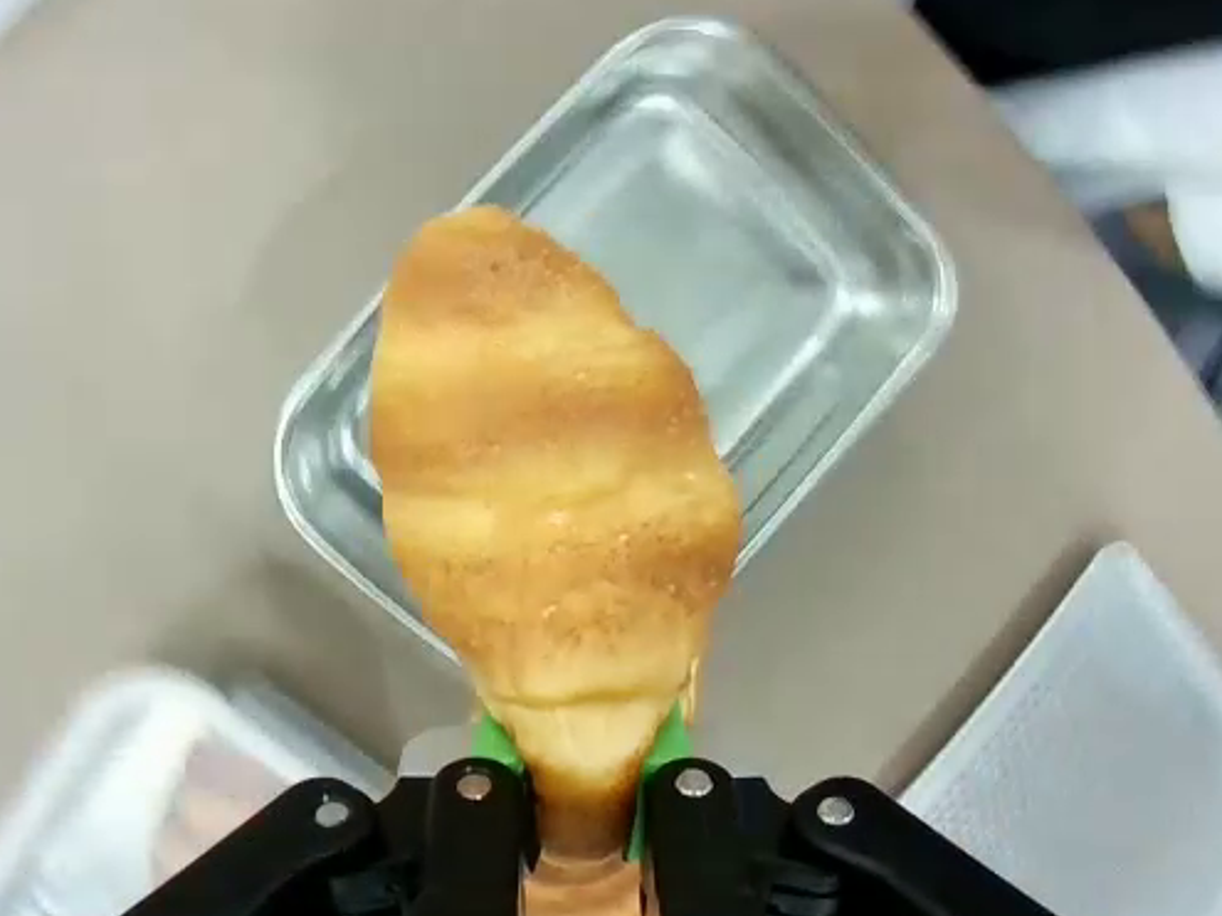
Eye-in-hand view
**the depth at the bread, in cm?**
10.8 centimeters

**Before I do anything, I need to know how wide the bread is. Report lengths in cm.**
4.4 centimeters

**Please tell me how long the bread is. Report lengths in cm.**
7.1 centimeters

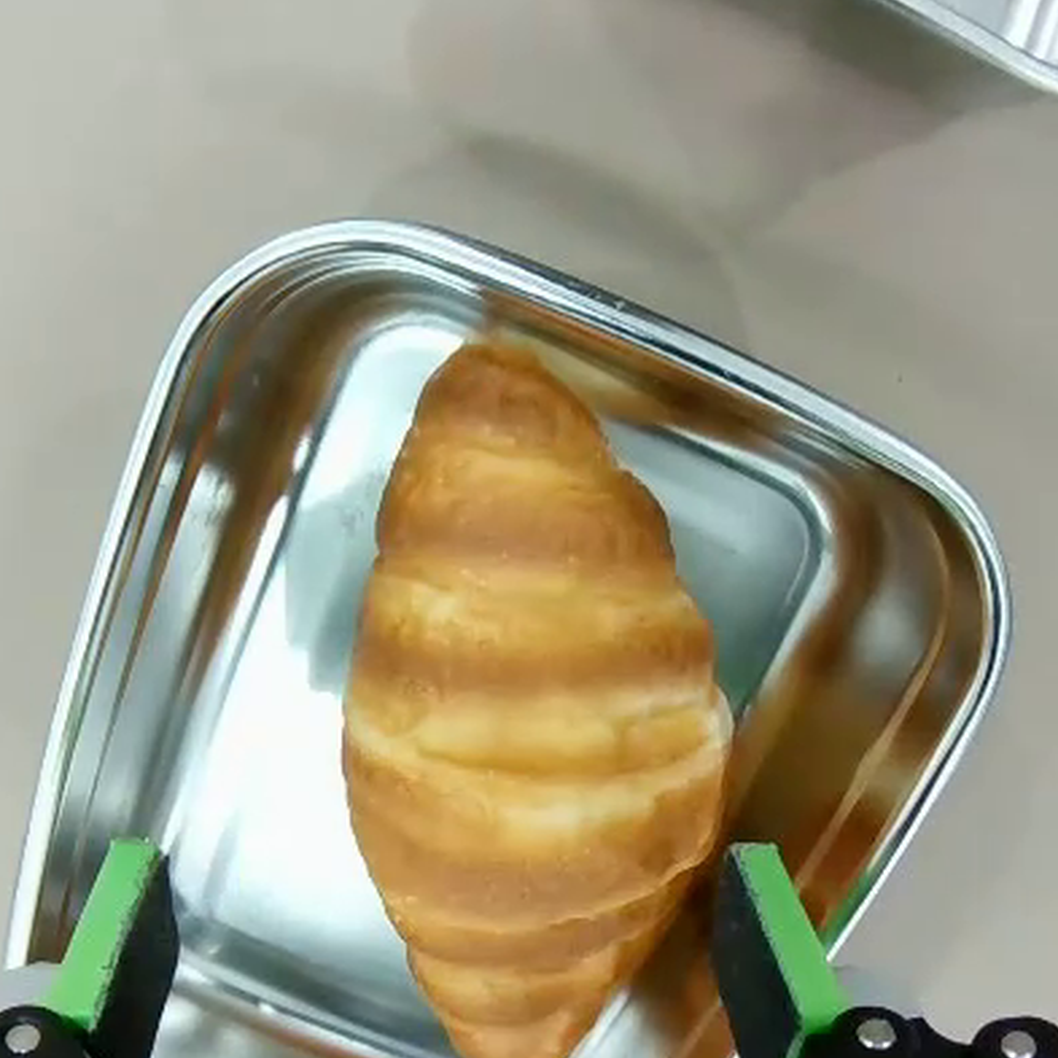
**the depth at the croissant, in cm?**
14.9 centimeters

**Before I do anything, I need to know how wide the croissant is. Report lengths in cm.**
6.4 centimeters

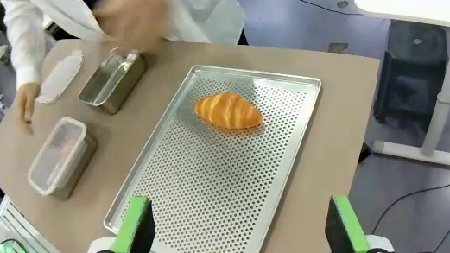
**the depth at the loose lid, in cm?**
92.8 centimeters

